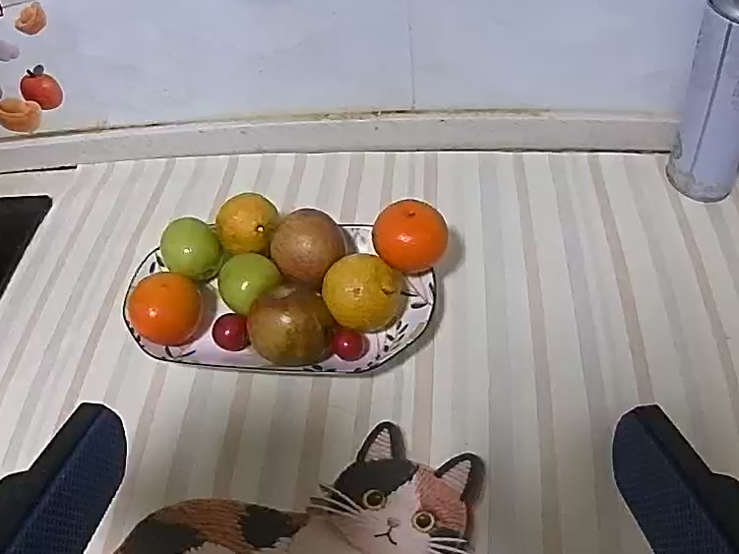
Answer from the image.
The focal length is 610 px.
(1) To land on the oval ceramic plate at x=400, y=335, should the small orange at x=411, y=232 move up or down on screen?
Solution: down
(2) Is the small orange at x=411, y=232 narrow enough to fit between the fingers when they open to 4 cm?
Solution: no
